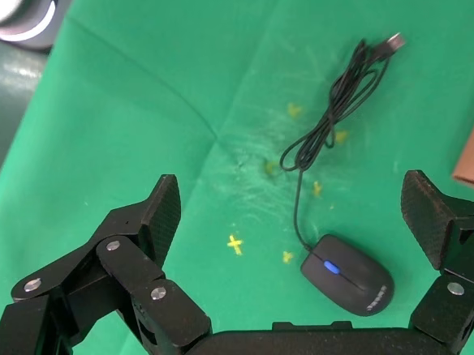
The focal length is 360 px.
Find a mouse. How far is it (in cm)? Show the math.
Pixel: (342, 271)
Opposite edges: (310, 250), (388, 304)
Size in the image = √((388 − 310)² + (304 − 250)²) = 95 px
True size ≈ 9.7 cm
Depth = focal length × true size ÷ size in the image = 360 × 9.7 ÷ 95 = 36.8 cm
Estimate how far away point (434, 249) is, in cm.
12.2
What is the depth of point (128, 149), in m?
0.310
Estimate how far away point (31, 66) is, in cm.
30.0
